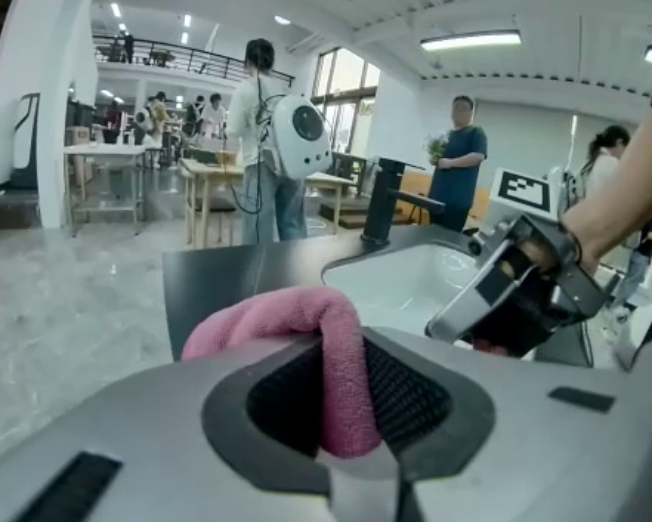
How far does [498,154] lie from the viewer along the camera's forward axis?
2.804m

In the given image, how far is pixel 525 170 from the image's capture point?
2.555 meters

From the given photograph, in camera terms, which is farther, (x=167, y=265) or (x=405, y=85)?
(x=405, y=85)

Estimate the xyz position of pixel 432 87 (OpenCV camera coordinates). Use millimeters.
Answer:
(2035, -3242, 3150)

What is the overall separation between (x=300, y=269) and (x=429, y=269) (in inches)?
16.13

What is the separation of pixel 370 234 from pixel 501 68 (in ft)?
13.215

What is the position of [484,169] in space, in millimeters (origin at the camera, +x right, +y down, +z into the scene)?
(2717, -1480, 3053)

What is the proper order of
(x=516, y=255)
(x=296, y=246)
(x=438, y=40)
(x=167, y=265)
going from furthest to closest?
(x=438, y=40) > (x=296, y=246) > (x=167, y=265) > (x=516, y=255)

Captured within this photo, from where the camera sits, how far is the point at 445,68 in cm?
258.0

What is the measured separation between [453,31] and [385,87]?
2.536 m

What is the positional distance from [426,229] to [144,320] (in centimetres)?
147.8

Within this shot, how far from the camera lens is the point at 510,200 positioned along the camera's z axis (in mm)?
157

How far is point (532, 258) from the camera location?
0.478ft

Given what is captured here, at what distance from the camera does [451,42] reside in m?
1.490

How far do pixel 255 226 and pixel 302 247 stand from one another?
0.972m

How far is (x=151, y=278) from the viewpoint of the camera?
137.7 centimetres

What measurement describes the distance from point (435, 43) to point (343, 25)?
4.455 feet

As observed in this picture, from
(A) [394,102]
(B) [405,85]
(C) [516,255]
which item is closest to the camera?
(C) [516,255]

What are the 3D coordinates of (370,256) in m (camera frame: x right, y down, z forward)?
(0.083, -0.007, 0.415)

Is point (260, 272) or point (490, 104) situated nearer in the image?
point (260, 272)

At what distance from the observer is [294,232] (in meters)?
1.568

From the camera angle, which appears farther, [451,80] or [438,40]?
[451,80]

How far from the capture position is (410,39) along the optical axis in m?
2.052
